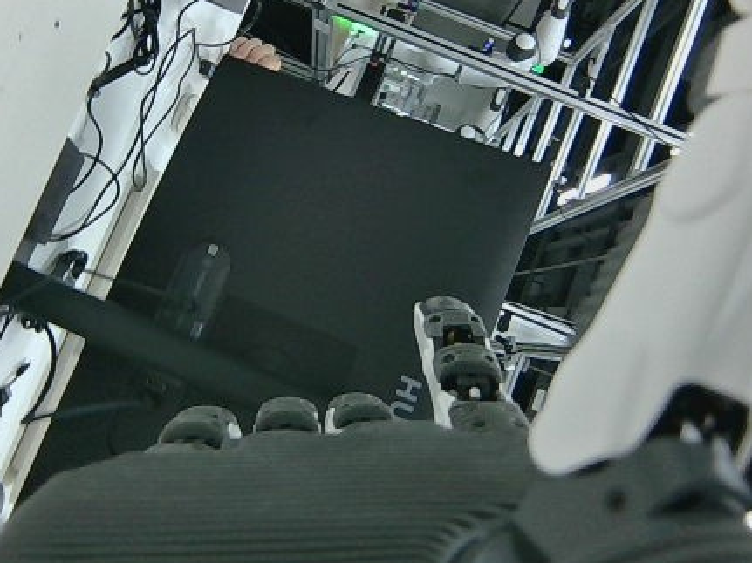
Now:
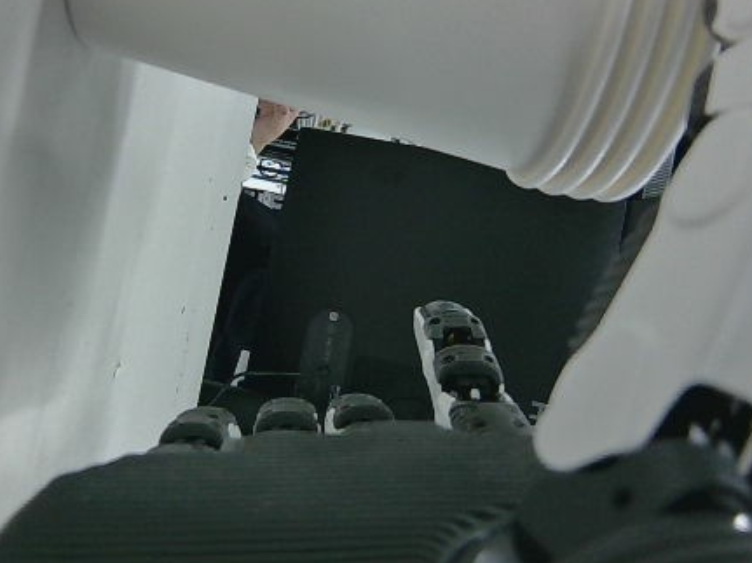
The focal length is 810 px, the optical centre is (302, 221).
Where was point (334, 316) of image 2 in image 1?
[212, 249]
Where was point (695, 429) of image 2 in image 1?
on the gripper
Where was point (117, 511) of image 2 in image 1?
on the gripper
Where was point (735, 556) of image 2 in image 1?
on the gripper
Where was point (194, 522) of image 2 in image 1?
on the gripper
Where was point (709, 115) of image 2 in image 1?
on the gripper
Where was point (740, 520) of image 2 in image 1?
on the gripper
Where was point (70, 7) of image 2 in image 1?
out of view
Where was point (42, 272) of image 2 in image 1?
out of view
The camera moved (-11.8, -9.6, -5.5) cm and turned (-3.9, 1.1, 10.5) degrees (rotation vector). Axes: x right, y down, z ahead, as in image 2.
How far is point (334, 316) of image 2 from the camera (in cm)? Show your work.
Same point in image 1: (212, 249)
Lens distortion: small
Without the rotation = (212, 249) rotated by (3.9, -1.1, -10.5) degrees = (198, 212)
Shift in x = 198 - 334 = -136 px
Pixels from centre = 198 - 302 = -104 px
Depth = (focal length × move right - pixels from centre × move ahead) / shift = (810 × (-11.8) - (-104) × (-5.5)) / (-136) = (-9558 - 572) / (-136) = -10130 / (-136) = 74.5 cm
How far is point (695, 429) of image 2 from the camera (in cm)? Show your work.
Same point in image 1: it moves with the camera, so can't triangulate
Estimated depth ≈ 7.5 cm
